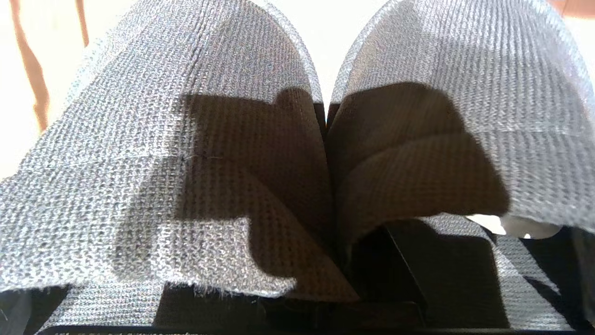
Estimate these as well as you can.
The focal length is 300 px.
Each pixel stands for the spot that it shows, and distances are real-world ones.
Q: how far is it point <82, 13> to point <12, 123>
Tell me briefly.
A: Going straight from point <82, 13> to point <12, 123> covers 22.5 centimeters.
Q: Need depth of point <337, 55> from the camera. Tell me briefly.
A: The distance between the lens and point <337, 55> is 40.6 centimeters.
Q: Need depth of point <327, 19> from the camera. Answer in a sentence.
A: From the viewpoint of this photo, point <327, 19> is 40.0 centimeters away.
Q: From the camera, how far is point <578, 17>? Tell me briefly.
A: The distance from the camera to point <578, 17> is 37.5 centimeters.
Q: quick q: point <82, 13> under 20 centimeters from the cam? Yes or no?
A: No.
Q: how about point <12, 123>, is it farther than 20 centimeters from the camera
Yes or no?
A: Yes.
